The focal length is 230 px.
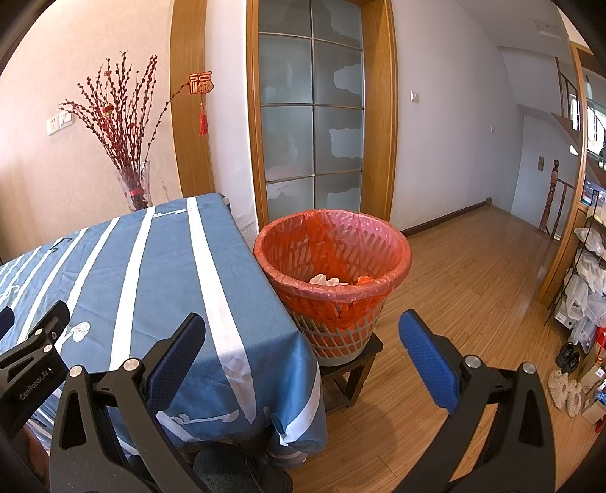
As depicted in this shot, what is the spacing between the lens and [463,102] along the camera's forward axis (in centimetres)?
164.1

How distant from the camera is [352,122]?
1557 millimetres

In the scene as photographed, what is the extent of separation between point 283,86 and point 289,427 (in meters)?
1.59

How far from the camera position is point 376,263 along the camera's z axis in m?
0.50

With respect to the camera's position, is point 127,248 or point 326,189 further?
point 326,189

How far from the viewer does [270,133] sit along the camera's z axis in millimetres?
1337

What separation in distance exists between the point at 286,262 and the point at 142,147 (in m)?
0.87

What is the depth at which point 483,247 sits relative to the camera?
1.78m

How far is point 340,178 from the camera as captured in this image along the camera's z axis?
1726 millimetres

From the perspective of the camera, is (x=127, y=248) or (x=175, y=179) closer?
(x=127, y=248)

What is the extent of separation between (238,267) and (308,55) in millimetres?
1536

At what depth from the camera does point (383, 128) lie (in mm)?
1431

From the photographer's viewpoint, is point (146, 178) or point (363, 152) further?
point (363, 152)

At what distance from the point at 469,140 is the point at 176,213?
2816mm

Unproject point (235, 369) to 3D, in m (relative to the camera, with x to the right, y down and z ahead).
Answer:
(-0.069, 0.127, 0.211)

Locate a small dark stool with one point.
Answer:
[350,370]

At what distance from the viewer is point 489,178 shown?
8.424 feet

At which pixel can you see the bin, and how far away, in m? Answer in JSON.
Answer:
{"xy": [333, 266], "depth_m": 0.571}

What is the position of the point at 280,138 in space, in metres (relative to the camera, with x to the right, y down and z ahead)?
(-0.146, -0.691, 1.381)
